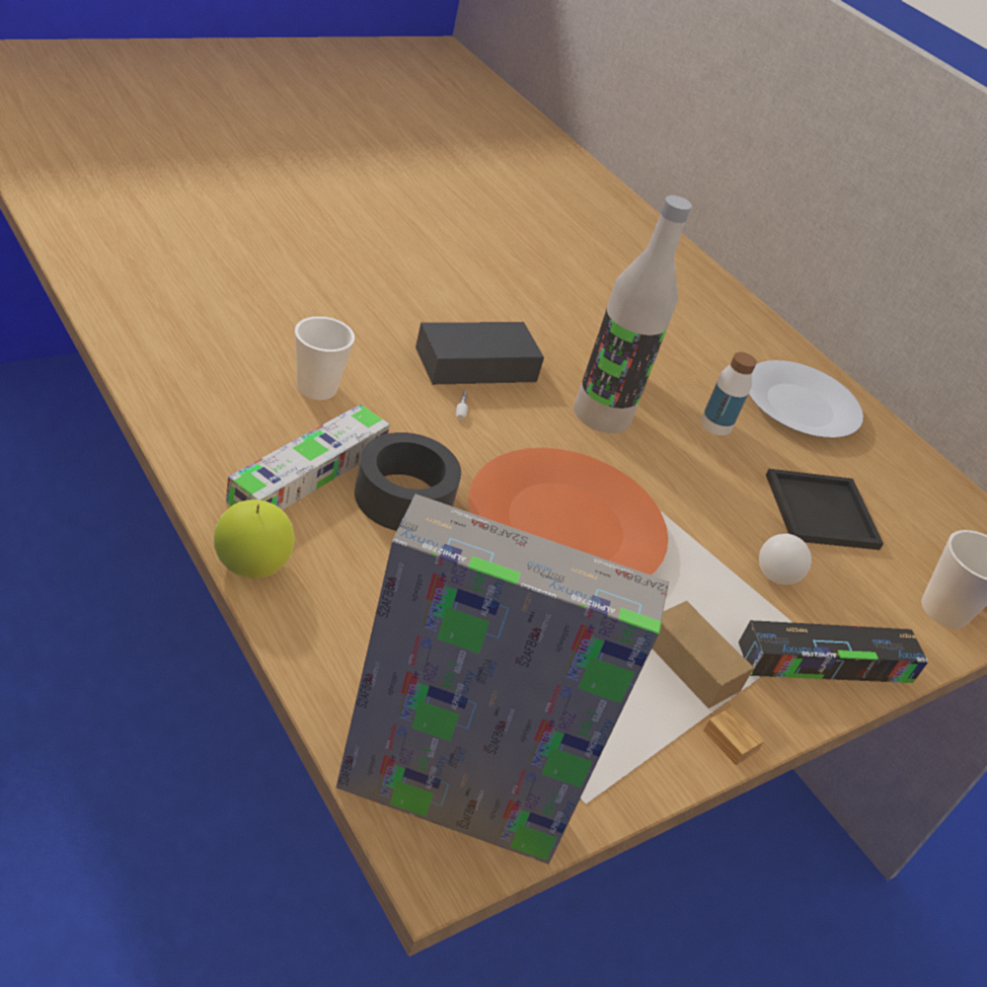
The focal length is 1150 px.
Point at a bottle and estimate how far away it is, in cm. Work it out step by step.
Position in the image: (633, 328)
Opposite edges: (595, 428), (681, 197)
Span in the image = sqrt((681 - 595)^2 + (428 - 197)^2) = 246 px
Physical span ≈ 30.4 cm
Depth = focal length * physical span / span in the image = 1150 * 30.4 / 246 = 142.1 cm
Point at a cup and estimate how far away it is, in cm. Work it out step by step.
Position in the image: (320, 363)
Opposite edges: (324, 317), (324, 399)
Span in the image = 399 - 317 = 82 px
Physical span ≈ 9.6 cm
Depth = focal length * physical span / span in the image = 1150 * 9.6 / 82 = 134.6 cm
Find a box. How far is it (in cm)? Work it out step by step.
Position in the image: (701, 655)
Opposite edges: (677, 675), (719, 634)
Span in the image = sqrt((719 - 677)^2 + (675 - 634)^2) = 59 px
Physical span ≈ 5.9 cm
Depth = focal length * physical span / span in the image = 1150 * 5.9 / 59 = 115.0 cm
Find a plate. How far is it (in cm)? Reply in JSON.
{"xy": [805, 399], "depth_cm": 158.5}
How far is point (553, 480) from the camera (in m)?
1.33
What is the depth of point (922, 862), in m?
1.86
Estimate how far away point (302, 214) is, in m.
1.66
